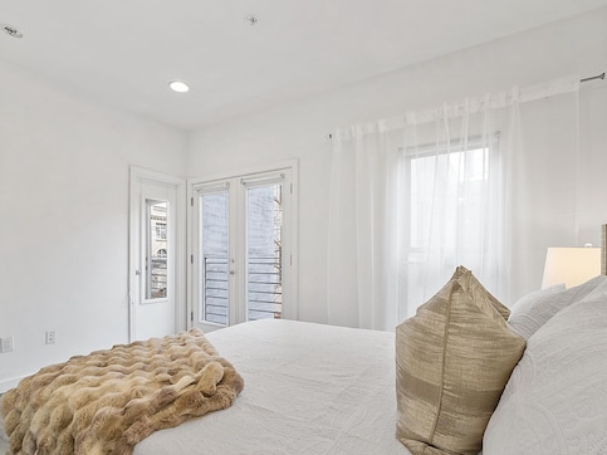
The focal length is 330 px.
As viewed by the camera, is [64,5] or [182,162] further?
[182,162]

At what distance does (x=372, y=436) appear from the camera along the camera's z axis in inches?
35.5

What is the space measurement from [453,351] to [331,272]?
2.34 metres

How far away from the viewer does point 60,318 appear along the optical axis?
3.05 meters

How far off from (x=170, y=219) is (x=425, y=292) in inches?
125

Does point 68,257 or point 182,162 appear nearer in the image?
point 68,257

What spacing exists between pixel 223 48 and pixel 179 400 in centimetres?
258

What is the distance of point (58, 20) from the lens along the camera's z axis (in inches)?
91.9

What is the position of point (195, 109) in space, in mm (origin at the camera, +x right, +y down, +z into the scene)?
(-1224, -1318, 3756)

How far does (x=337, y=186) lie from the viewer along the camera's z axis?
314 cm

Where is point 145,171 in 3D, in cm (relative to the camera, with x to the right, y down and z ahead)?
(-187, -65, 387)

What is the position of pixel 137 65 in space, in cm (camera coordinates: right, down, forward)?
(-144, -139, 289)

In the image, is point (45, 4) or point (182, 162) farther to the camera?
point (182, 162)

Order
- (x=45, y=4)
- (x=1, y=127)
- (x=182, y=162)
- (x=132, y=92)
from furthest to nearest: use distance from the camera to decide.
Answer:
(x=182, y=162)
(x=132, y=92)
(x=1, y=127)
(x=45, y=4)

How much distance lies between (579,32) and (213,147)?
3.55m

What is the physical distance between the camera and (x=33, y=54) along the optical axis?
8.92ft

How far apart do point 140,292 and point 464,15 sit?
400 centimetres

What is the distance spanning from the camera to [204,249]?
4.22 meters

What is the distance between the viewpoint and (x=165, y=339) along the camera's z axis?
5.83 feet

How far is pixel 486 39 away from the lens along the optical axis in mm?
2557

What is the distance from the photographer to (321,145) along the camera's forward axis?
3.35m

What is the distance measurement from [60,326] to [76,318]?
0.14 m

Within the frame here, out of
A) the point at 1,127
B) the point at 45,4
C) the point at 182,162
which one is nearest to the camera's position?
the point at 45,4
